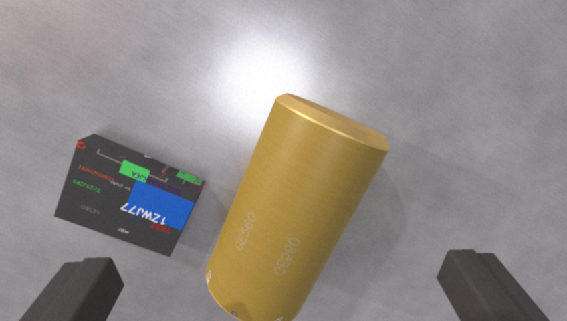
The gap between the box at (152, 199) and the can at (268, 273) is 0.02 metres.
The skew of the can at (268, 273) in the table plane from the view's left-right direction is 67°.
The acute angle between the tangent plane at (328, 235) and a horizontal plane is 27°.
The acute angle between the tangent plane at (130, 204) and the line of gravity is 90°.
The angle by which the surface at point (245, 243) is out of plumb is 47°.
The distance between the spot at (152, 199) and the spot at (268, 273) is 0.09 metres.
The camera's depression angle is 70°.
